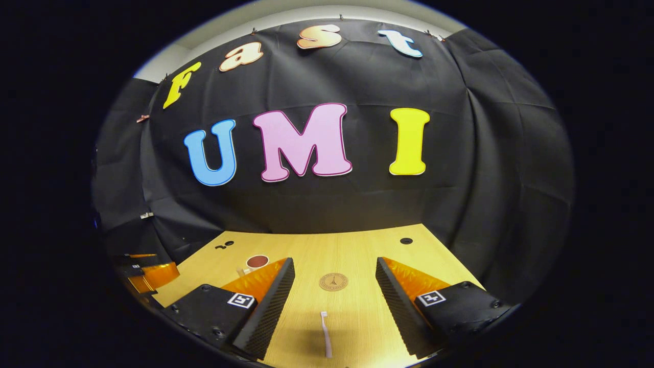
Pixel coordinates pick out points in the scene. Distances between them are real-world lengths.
Please give distance of the spot at pixel 381,232 from the spot at pixel 436,146.
They're about 49.5 centimeters apart.
Check whether the spot at pixel 211,292 lies at a greater depth than the spot at pixel 370,102.
nope
Out of the spot at pixel 381,232 and the spot at pixel 264,118, which is closer in?
Closer: the spot at pixel 264,118
What depth would a depth sensor at the camera report for the spot at pixel 438,179?
Depth: 61.0 centimeters.
The spot at pixel 194,216 vs the spot at pixel 436,146: how much deeper into the scene is the first?
Depth difference is 16.2 centimeters.
how far between the spot at pixel 194,216 and the spot at pixel 438,179
I get 129.8 centimeters.
